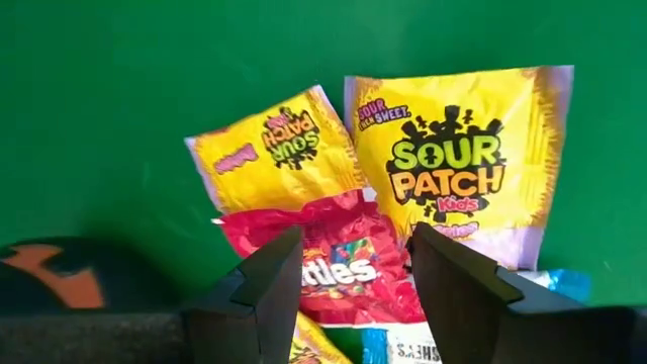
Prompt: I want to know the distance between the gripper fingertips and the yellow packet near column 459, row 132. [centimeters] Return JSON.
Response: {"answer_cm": 4.9}

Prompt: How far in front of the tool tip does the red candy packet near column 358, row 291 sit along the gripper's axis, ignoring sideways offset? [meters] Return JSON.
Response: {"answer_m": 0.019}

